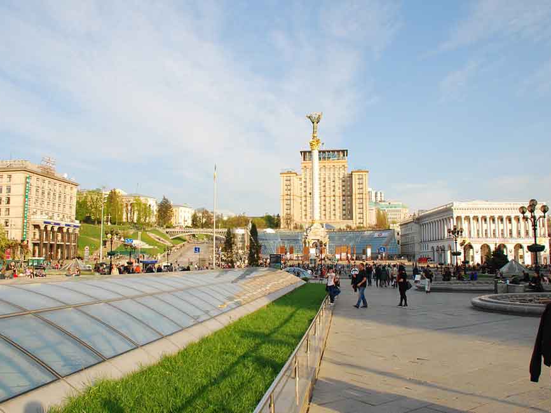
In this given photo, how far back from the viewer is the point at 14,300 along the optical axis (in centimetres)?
675

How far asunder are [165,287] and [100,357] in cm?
627

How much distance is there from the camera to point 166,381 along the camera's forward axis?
587 cm

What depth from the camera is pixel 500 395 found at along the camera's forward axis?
633cm

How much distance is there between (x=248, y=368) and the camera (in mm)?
6735

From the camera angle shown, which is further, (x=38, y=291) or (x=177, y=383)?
(x=38, y=291)

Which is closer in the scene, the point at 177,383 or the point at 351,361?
the point at 177,383

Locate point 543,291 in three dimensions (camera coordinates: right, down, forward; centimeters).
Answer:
(1333, 424, 2149)

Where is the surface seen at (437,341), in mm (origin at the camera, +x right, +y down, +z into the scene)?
(3992, 3332, 10629)

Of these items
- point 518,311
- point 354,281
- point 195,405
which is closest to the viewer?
point 195,405

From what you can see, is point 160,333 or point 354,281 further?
point 354,281

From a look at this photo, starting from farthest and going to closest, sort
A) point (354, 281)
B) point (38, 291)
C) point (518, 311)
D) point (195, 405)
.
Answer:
1. point (354, 281)
2. point (518, 311)
3. point (38, 291)
4. point (195, 405)

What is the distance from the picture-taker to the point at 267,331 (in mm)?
10328

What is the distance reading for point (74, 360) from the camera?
5741 mm

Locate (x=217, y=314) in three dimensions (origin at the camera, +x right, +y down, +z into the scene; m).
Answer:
(-1.58, 2.94, 11.72)

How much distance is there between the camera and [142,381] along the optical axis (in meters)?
5.82

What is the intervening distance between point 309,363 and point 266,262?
69.7 meters

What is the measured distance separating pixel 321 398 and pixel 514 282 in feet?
74.9

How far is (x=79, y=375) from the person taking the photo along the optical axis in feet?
18.0

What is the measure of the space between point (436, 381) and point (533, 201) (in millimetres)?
23577

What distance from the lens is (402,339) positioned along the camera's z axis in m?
10.9

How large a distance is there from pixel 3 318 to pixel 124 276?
7.27m

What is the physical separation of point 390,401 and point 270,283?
16620 millimetres
